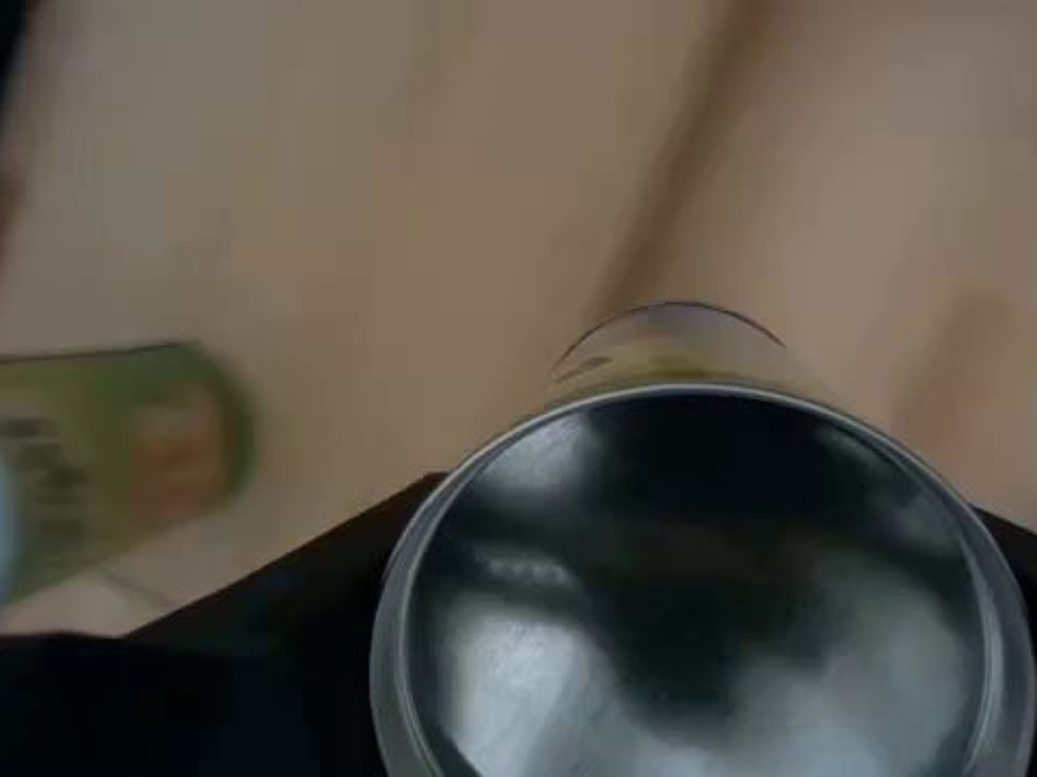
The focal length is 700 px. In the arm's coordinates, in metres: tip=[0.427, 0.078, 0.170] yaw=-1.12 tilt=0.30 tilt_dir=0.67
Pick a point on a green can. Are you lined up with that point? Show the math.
Green can: pixel (96, 475)
Spot straight below the gripper: (674, 418)
Offset right in the image ≈ -0.142 m
Offset up in the image ≈ -0.004 m
Image right, in the arm's axes = (cos(yaw), sin(yaw)) = (cos(-1.12), sin(-1.12)) = (0.436, -0.900)
Image up, in the arm's axes = (-sin(yaw), cos(yaw)) = (0.900, 0.436)
Move = offset right · image right + offset up · image up = -0.142 · (0.436, -0.900) + (-0.004) · (0.900, 0.436) = (-0.066, 0.126) m
Goal = tip + move = (0.427, 0.078) + (-0.066, 0.126) = (0.361, 0.204) m
Length of the move = √((-0.066)² + 0.126²) = 0.142 m
Lined up (within 0.02 m)? 0.142 ≥ 0.02, so no
